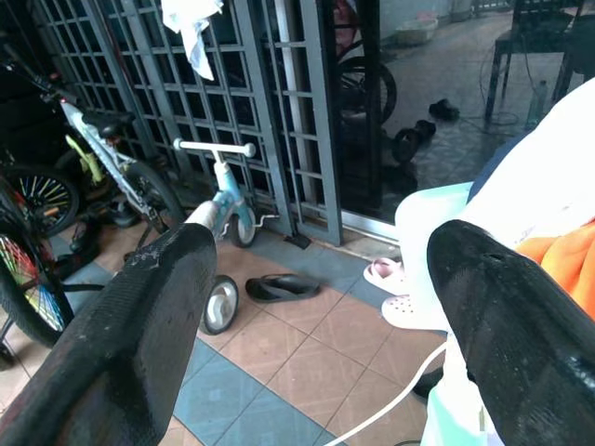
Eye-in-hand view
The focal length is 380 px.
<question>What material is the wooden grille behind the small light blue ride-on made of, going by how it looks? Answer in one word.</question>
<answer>Metal</answer>
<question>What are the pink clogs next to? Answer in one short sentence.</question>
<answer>They are on the floor next to a pale, light-coloured object on the right.</answer>
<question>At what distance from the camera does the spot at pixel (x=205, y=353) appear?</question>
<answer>Estimated at 1071 mm.</answer>
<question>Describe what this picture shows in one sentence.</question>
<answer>Two dark gripper fingers reach over a tiled patio with bicycles, a small light blue ride-on, scattered footwear, a barred metal grille and a dark glass door.</answer>
